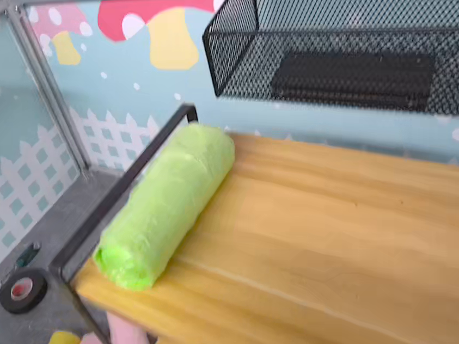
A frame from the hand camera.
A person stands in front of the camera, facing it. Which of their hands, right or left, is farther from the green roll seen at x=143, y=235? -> left
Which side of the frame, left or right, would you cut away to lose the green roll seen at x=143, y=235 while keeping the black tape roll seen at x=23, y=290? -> right
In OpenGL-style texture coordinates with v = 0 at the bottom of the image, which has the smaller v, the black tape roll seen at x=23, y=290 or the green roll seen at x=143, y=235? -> the black tape roll
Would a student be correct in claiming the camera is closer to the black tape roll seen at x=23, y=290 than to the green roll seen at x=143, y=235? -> no
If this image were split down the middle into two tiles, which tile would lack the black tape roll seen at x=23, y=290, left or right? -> right
